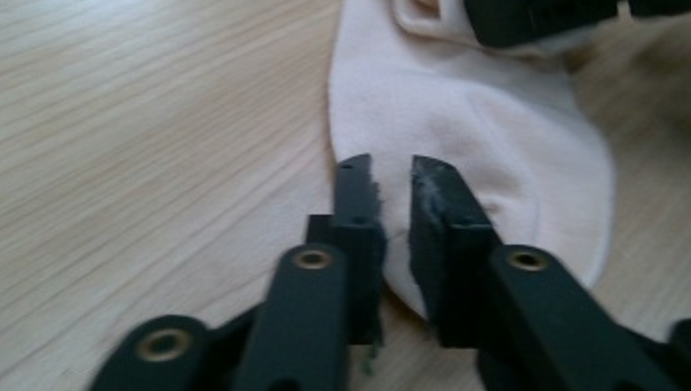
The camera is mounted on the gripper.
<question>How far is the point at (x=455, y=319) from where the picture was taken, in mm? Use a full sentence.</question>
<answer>The point at (x=455, y=319) sits 78mm from the camera.</answer>
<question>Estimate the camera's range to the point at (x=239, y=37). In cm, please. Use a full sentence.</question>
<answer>From the lens, the point at (x=239, y=37) is about 13.4cm away.</answer>
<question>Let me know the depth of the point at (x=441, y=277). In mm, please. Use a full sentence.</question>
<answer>The point at (x=441, y=277) lies at roughly 76mm from the camera.</answer>
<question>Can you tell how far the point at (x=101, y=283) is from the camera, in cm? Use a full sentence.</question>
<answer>In camera coordinates, the point at (x=101, y=283) has a depth of 9.6cm.</answer>
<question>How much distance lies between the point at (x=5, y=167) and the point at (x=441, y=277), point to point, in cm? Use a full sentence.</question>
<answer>A straight line from the point at (x=5, y=167) to the point at (x=441, y=277) would be 10.5cm long.</answer>
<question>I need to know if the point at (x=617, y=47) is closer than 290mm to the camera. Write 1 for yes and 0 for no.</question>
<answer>1</answer>
